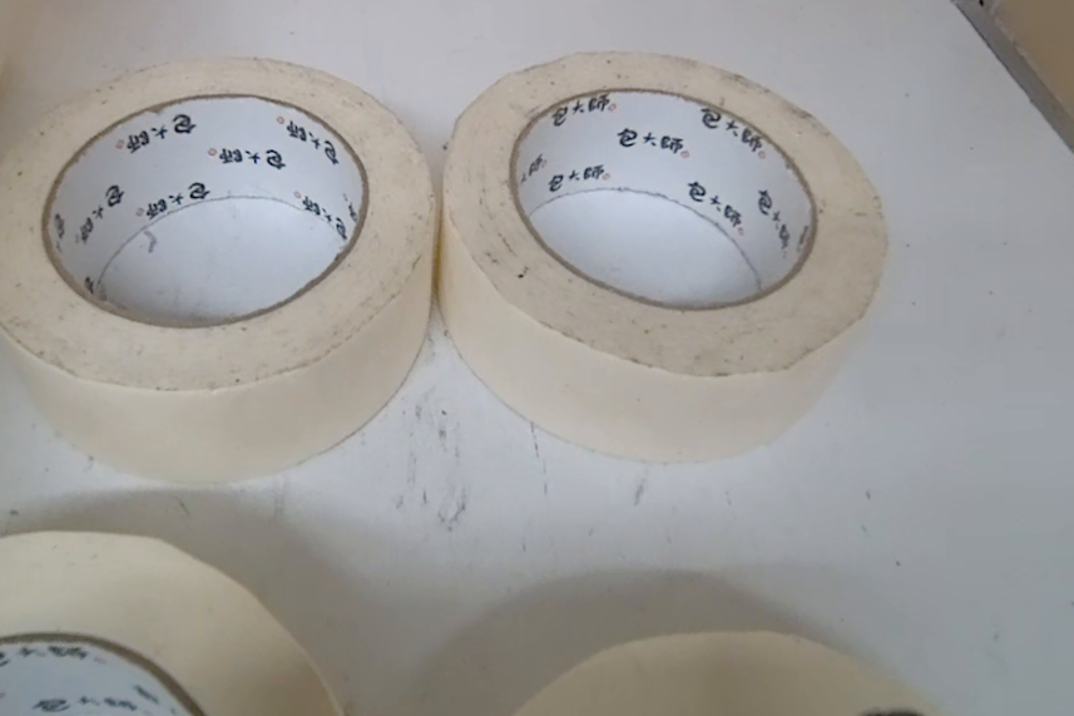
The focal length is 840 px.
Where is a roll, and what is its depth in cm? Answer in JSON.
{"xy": [667, 233], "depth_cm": 26.8}
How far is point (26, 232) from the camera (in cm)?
20.7
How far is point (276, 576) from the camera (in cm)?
19.1
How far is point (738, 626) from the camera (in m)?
0.190
